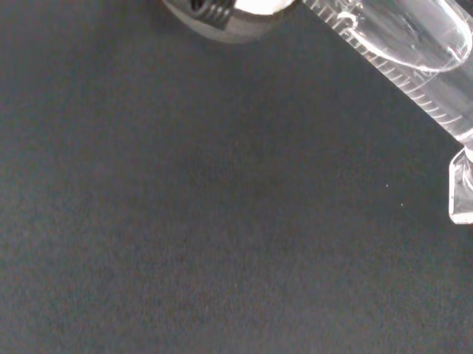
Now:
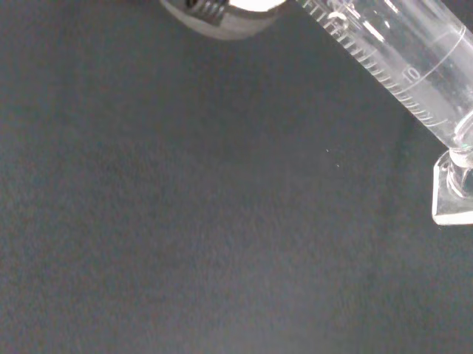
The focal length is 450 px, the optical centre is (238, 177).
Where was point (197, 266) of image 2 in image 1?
[229, 324]
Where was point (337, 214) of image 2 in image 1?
[402, 266]
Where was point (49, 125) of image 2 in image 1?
[79, 159]
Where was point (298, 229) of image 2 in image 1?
[352, 284]
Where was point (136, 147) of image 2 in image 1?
[164, 182]
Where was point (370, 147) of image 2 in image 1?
[442, 181]
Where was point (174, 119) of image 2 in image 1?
[206, 151]
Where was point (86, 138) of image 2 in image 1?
[114, 173]
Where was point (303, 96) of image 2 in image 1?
[353, 121]
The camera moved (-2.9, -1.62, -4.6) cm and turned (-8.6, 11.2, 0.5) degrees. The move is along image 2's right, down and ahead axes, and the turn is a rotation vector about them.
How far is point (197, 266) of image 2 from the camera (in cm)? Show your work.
Match in image 1: (229, 324)
Lens distortion: small
Corrected for the turn = (229, 324) rotated by (8.6, -11.2, -0.5) degrees = (142, 255)
Shift in x = 142 - 197 = -55 px
Pixels from centre = 142 - 238 = -96 px
Depth = (focal length * move right - pixels from centre * move ahead) / shift = (450 * (-2.9) - (-96) * (-4.6)) / (-55) = (-1305 - 441.6) / (-55) = -1746.6 / (-55) = 31.8 cm
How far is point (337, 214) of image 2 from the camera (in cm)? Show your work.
Match in image 1: (402, 266)
Lens distortion: small
Corrected for the turn = (402, 266) rotated by (8.6, -11.2, -0.5) degrees = (306, 194)
Shift in x = 306 - 337 = -31 px
Pixels from centre = 306 - 238 = 68 px
Depth = (focal length * move right - pixels from centre * move ahead) / shift = (450 * (-2.9) - 68 * (-4.6)) / (-31) = (-1305 - (-312.8)) / (-31) = -992.2 / (-31) = 32.0 cm
